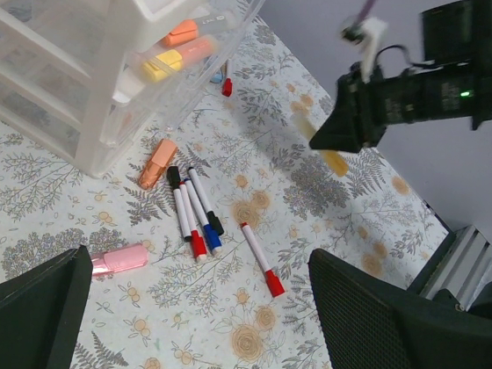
To move the pink highlighter at (125, 258) onto the spot of the marker at (271, 279) by the shortest path, which way does it go in the image, right or left?
(a) left (b) right
(b)

After a left-right flip of the picture, where would the pink highlighter at (125, 258) sit relative to the marker at (271, 279): left or right?
(a) left (b) right
(b)

If the items were listed from top to bottom as they appear in the image, would the marker at (271, 279) come after the orange highlighter at (191, 52)?
(a) yes (b) no
(a)

